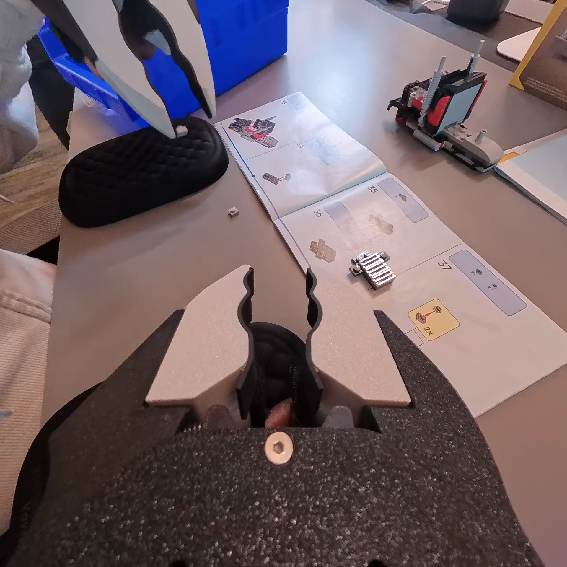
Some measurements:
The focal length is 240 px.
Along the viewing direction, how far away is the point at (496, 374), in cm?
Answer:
14.6 cm
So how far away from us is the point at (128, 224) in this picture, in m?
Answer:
0.242 m
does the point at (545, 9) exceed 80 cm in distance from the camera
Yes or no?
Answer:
no
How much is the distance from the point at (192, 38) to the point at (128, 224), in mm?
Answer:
165 mm
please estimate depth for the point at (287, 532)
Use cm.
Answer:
4.0 cm
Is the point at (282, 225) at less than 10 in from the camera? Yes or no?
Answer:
yes
